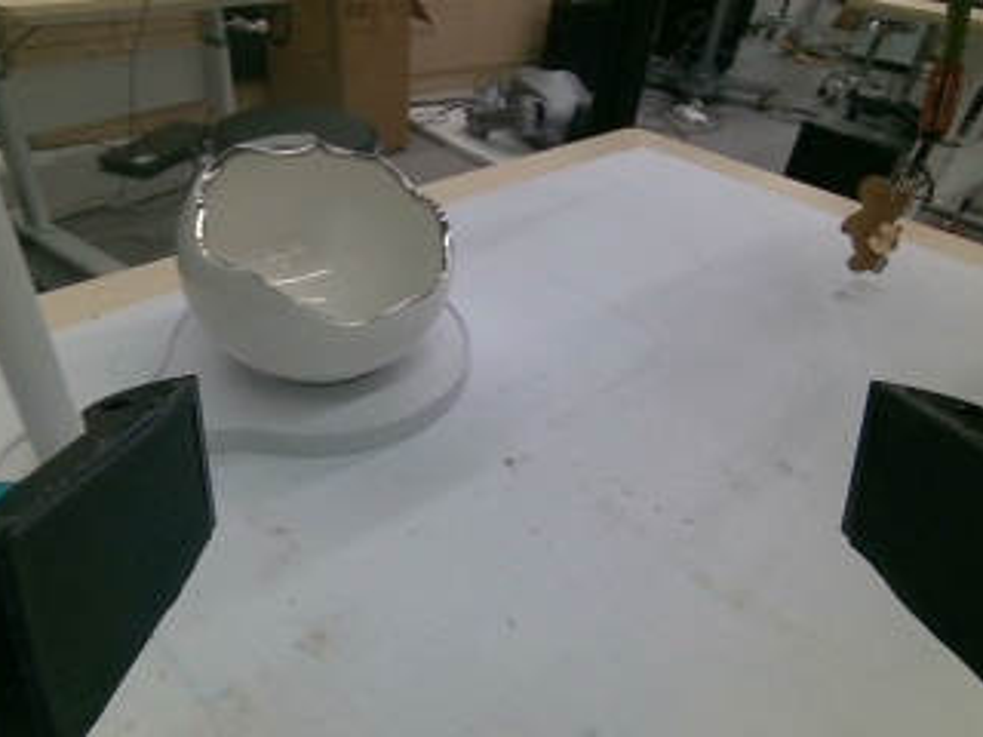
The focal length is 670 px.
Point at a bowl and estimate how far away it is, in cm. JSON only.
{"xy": [314, 284], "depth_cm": 38.1}
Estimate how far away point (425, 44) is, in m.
3.031
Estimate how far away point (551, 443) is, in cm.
34.8
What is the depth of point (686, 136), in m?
2.931
